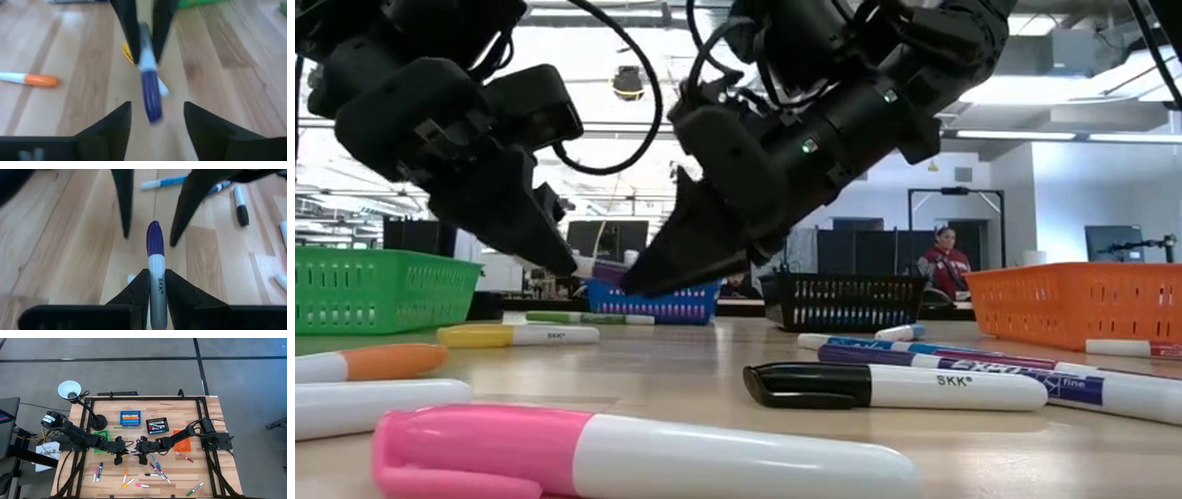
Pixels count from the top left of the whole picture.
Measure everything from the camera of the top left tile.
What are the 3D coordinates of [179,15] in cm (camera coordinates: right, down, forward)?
(5.5, -10.1, 22.2)

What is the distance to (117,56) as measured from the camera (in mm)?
186

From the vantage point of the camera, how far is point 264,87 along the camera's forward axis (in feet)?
0.486

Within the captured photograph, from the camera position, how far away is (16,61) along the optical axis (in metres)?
0.194

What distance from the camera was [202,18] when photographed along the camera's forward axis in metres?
0.214

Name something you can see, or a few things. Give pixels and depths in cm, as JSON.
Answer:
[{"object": "purple cap", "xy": [151, 96], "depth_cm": 9.4}]

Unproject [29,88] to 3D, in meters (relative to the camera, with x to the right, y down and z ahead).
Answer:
(-0.133, 0.009, 0.168)

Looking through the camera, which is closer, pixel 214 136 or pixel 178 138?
pixel 214 136

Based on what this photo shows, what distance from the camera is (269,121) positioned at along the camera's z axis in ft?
0.428

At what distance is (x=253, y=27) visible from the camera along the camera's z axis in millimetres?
196

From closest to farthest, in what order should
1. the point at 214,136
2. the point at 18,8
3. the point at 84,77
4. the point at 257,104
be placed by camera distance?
the point at 214,136 → the point at 257,104 → the point at 84,77 → the point at 18,8

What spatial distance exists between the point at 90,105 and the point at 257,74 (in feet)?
0.597

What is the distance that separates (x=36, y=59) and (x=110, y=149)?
0.631 feet

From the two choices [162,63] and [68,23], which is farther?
[68,23]

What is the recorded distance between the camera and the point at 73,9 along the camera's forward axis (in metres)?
0.252

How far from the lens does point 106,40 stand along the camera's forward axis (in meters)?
0.202

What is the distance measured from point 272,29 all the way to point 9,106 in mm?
334

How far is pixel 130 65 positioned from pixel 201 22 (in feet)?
0.406
